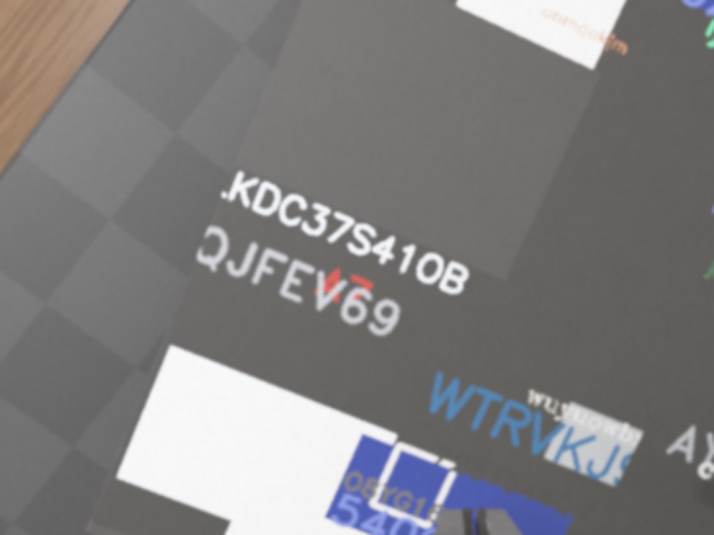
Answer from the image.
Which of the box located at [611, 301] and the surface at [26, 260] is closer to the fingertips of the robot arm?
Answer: The box located at [611, 301] is closer.
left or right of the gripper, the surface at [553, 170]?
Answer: Hmm, right.
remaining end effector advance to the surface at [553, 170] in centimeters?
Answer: 5.1 cm more.
